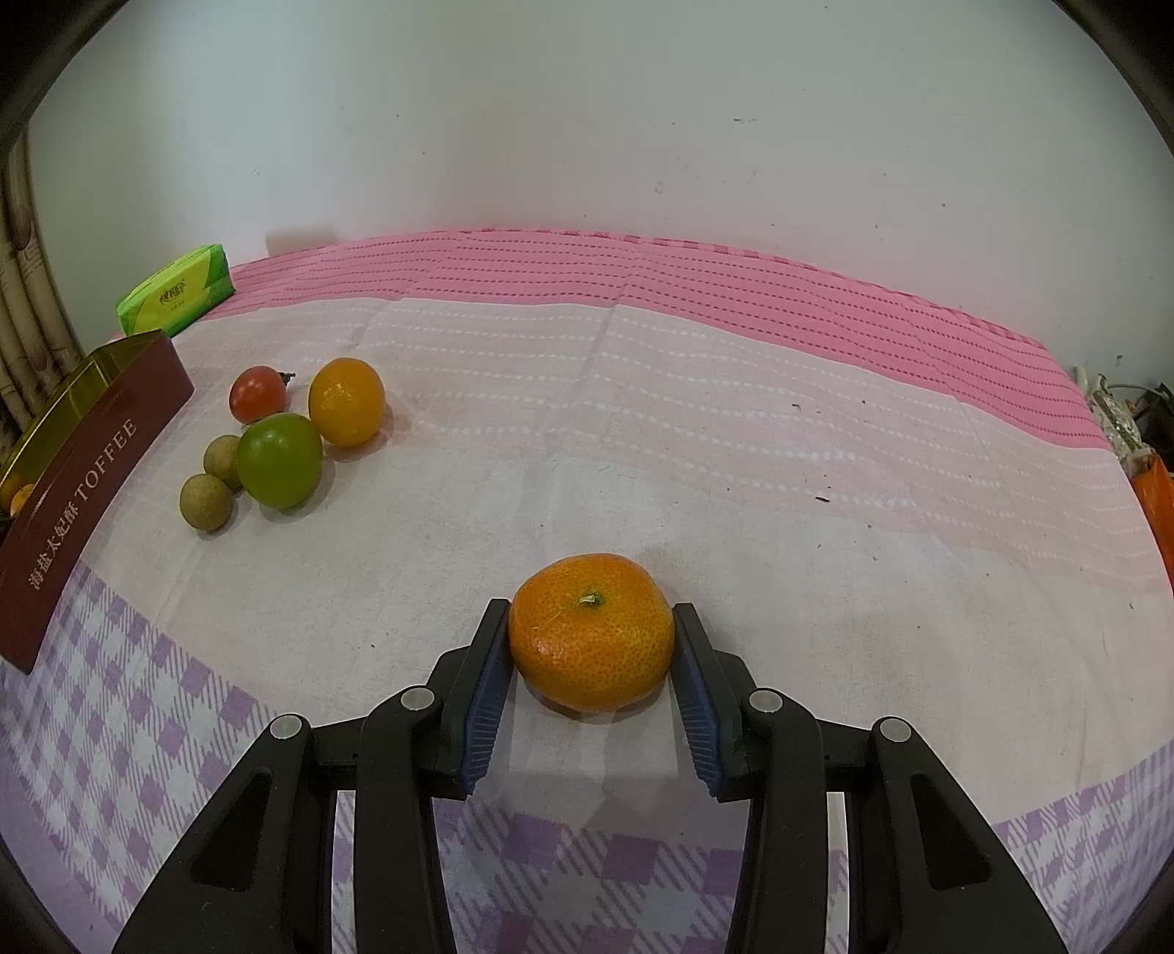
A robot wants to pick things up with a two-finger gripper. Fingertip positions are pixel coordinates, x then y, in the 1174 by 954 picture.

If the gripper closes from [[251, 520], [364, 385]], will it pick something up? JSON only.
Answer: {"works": true}

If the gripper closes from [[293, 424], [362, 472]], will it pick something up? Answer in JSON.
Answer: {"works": true}

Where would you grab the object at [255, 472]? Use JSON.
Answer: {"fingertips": [[234, 505], [407, 396]]}

